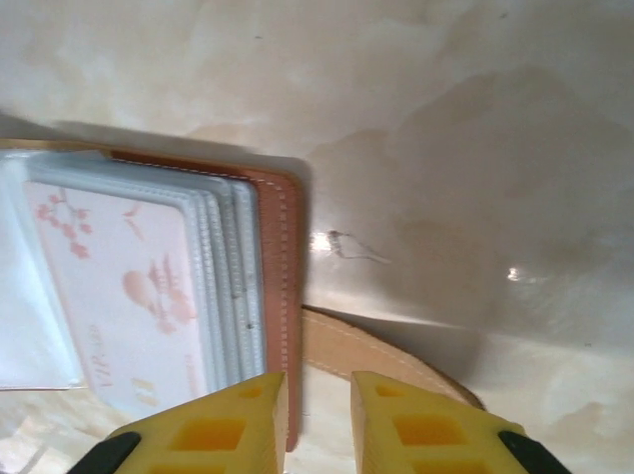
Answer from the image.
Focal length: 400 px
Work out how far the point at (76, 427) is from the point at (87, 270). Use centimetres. 13.5 cm
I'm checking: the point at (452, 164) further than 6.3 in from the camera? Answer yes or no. no
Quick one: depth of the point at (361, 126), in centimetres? 8.9 cm
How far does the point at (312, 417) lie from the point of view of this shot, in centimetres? 13.8 cm
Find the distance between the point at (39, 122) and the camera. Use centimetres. 12.0 cm
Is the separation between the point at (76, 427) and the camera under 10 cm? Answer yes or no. no
